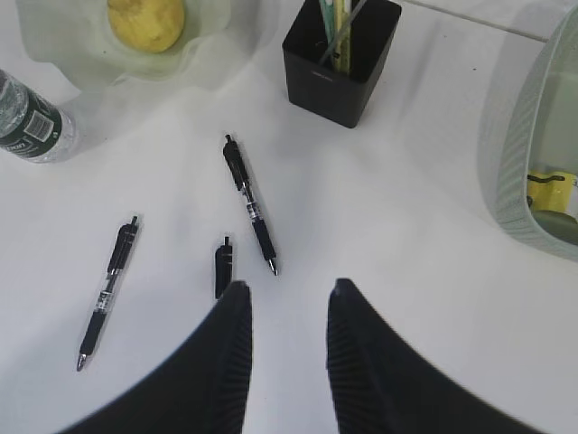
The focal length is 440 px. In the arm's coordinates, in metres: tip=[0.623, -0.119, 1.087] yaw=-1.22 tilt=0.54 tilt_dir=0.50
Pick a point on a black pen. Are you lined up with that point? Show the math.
Black pen: pixel (231, 153)
Going straight down, the gripper lands at: (309, 261)
Offset right in the picture ~ -0.075 m
Offset up in the picture ~ 0.105 m
Picture right, in the arm's axes = (cos(yaw), sin(yaw)) = (cos(-1.22), sin(-1.22)) = (0.344, -0.939)
Picture up, in the arm's axes = (-sin(yaw), cos(yaw)) = (0.939, 0.344)
Move = offset right * picture right + offset up * picture up = -0.075 * (0.344, -0.939) + 0.105 * (0.939, 0.344) = (0.073, 0.107) m
Target = tip + move = (0.623, -0.119) + (0.073, 0.107) = (0.696, -0.012) m
Distance to move = sqrt(0.073**2 + 0.107**2) = 0.130 m
Lined up (within 0.02 m)? 0.130 >= 0.02, so no
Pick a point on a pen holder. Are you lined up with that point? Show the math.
Pen holder: pixel (321, 90)
Going straight down, the gripper lands at: (309, 261)
Offset right in the picture ~ 0.014 m
Offset up in the picture ~ 0.149 m
Picture right, in the arm's axes = (cos(yaw), sin(yaw)) = (cos(-1.22), sin(-1.22)) = (0.344, -0.939)
Picture up, in the arm's axes = (-sin(yaw), cos(yaw)) = (0.939, 0.344)
Move = offset right * picture right + offset up * picture up = 0.014 * (0.344, -0.939) + 0.149 * (0.939, 0.344) = (0.145, 0.038) m
Target = tip + move = (0.623, -0.119) + (0.145, 0.038) = (0.768, -0.081) m
Distance to move = sqrt(0.145**2 + 0.038**2) = 0.150 m
Lined up (within 0.02 m)? 0.150 >= 0.02, so no
